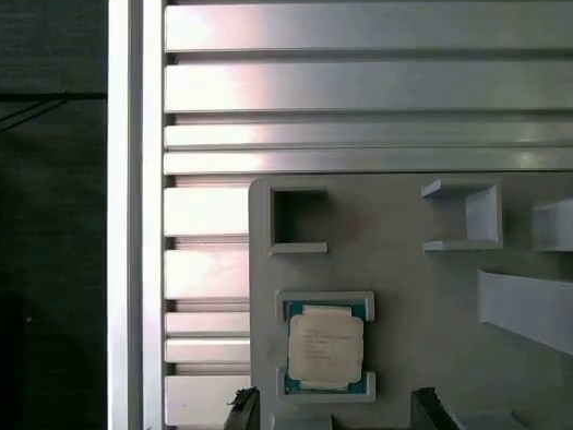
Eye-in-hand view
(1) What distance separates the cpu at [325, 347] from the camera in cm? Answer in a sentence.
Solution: The picture puts the cpu at [325, 347] at a depth of 24.7 cm.
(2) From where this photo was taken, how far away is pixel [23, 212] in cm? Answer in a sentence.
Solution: As far as I can tell, pixel [23, 212] is 115.6 cm from the camera.
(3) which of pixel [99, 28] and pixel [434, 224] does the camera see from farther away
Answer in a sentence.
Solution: Seen from the camera, of pixel [99, 28] and pixel [434, 224] the further one is pixel [99, 28].
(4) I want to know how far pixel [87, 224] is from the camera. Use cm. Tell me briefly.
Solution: The camera sees pixel [87, 224] at a depth of 114.2 cm.
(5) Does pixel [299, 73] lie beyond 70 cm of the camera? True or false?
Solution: False.
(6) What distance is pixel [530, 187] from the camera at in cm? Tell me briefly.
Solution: The range from the camera to pixel [530, 187] is 26.3 cm.
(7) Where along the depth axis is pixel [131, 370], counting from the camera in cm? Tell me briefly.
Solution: The camera is separated from pixel [131, 370] by 27.5 cm.
